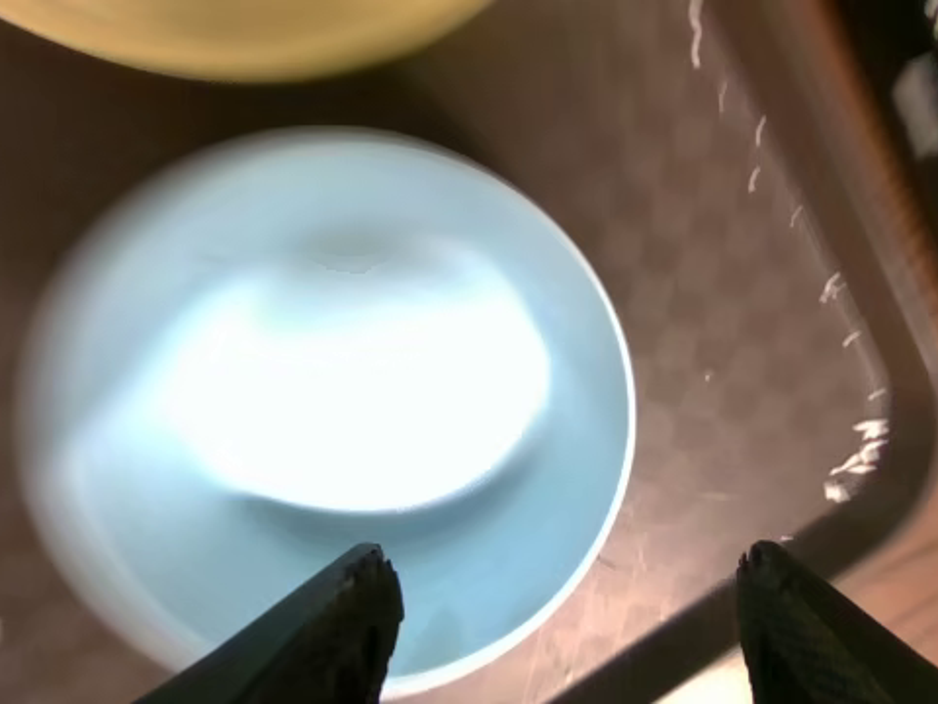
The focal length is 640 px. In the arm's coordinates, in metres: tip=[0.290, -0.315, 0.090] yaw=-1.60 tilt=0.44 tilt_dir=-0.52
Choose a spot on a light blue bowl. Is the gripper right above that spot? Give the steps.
Light blue bowl: pixel (329, 368)
Going straight down, the gripper lands at: (488, 447)
Gap right in the picture ≈ -0.043 m
Gap up in the picture ≈ 0.023 m
Picture right, in the arm's axes = (cos(yaw), sin(yaw)) = (cos(-1.60), sin(-1.60)) = (-0.029, -1.000)
Picture up, in the arm's axes = (-sin(yaw), cos(yaw)) = (1.000, -0.029)
Move = gap right × picture right + gap up × picture up = -0.043 × (-0.029, -1.000) + 0.023 × (1.000, -0.029) = (0.024, 0.042) m
Target = tip + move = (0.290, -0.315) + (0.024, 0.042) = (0.314, -0.273) m
Length of the move = √(0.024² + 0.042²) = 0.048 m
Lined up (within 0.02 m)? 0.048 ≥ 0.02, so no
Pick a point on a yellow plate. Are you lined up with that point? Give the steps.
Yellow plate: pixel (225, 40)
Going straight down, the gripper lands at: (488, 447)
Gap right in the picture ≈ -0.064 m
Gap up in the picture ≈ 0.104 m
Picture right, in the arm's axes = (cos(yaw), sin(yaw)) = (cos(-1.60), sin(-1.60)) = (-0.029, -1.000)
Picture up, in the arm's axes = (-sin(yaw), cos(yaw)) = (1.000, -0.029)
Move = gap right × picture right + gap up × picture up = -0.064 × (-0.029, -1.000) + 0.104 × (1.000, -0.029) = (0.106, 0.061) m
Target = tip + move = (0.290, -0.315) + (0.106, 0.061) = (0.396, -0.254) m
Length of the move = √(0.106² + 0.061²) = 0.122 m
Lined up (within 0.02 m)? 0.122 ≥ 0.02, so no
